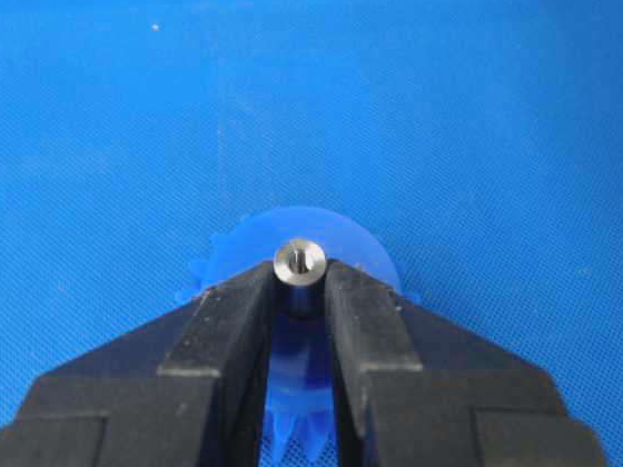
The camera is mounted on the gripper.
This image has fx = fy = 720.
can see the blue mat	yes
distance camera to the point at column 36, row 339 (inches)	7.7
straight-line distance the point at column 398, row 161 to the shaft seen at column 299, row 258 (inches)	3.0
